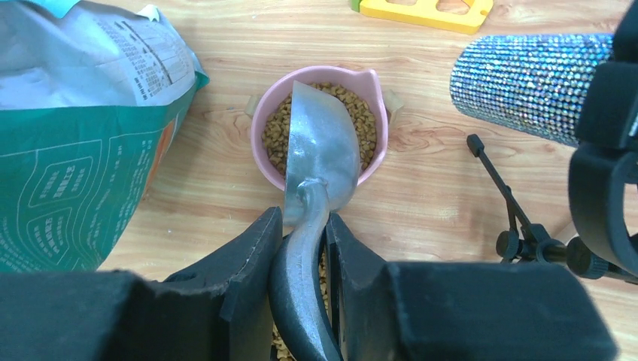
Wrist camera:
Of point (x=613, y=324) and the empty scoop seen at (x=323, y=144), nearest the camera position is the empty scoop seen at (x=323, y=144).
Of point (x=182, y=239) and point (x=464, y=112), the camera is farther from point (x=182, y=239).
The distance between the lens and point (x=35, y=245) is eighteen centimetres.
Point (x=177, y=232) lies at roughly thirty-six centimetres from the camera.
Of point (x=17, y=180) and point (x=130, y=207), the one sitting further away is point (x=130, y=207).
The direct distance between the empty scoop seen at (x=323, y=144) and point (x=130, y=207) works out to eighteen centimetres.
Point (x=182, y=239) and point (x=35, y=245) sit about eighteen centimetres from each other.
